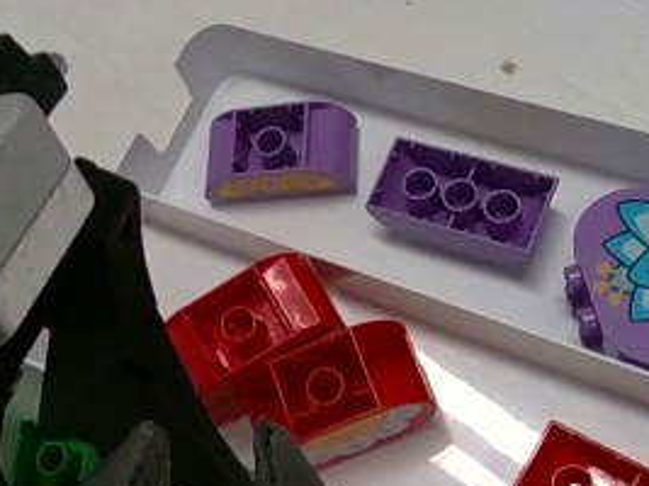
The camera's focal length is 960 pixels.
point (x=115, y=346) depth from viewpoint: 24.7 cm
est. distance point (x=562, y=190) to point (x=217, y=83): 15.7 cm
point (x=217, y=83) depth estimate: 42.9 cm
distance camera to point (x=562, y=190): 37.3 cm
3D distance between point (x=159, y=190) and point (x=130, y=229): 18.3 cm
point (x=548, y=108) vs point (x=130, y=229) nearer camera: Point (x=130, y=229)
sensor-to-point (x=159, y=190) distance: 41.5 cm
